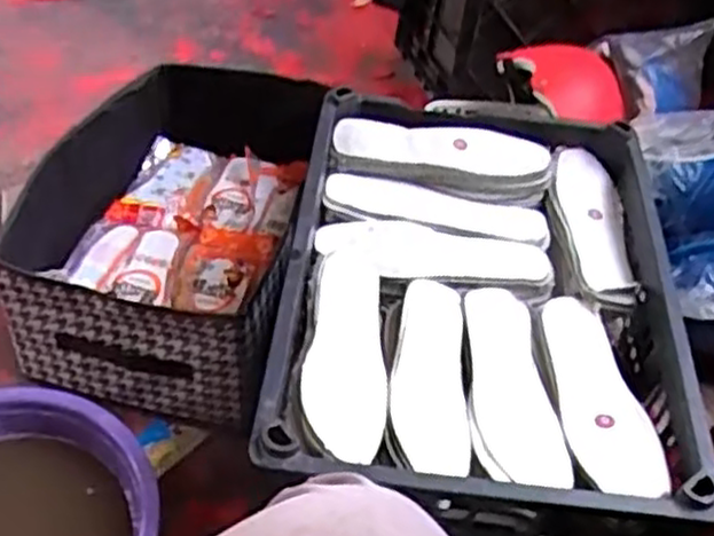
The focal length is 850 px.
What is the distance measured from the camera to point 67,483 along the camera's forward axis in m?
0.846

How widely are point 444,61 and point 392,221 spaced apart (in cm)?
51.8

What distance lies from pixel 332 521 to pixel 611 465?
0.385 metres

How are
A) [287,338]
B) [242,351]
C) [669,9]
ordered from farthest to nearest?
[669,9] > [242,351] > [287,338]

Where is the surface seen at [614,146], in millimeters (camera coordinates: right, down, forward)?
(281, -133, 934)

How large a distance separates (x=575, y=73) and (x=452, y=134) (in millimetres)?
346

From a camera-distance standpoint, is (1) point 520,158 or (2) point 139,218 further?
(2) point 139,218

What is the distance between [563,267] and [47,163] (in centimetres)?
62.9

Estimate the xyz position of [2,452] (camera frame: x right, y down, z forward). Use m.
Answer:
(-0.360, 0.188, 0.855)

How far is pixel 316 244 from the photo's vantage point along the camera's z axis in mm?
827

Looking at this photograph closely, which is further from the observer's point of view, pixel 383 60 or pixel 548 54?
pixel 383 60

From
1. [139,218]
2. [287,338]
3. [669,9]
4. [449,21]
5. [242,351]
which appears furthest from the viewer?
[669,9]

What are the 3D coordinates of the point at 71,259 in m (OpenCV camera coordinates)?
(-0.351, -0.011, 1.037)

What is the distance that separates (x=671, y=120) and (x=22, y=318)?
0.804 meters

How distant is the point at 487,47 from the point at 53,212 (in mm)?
677

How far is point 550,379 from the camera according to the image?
2.520ft

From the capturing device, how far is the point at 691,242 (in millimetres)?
934

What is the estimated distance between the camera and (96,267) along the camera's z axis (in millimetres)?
1043

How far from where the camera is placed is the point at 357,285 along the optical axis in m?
0.797

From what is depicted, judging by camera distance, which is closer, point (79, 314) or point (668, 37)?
point (79, 314)

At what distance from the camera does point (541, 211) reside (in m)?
0.907

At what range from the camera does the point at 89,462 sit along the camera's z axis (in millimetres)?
841

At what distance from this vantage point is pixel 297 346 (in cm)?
73.8
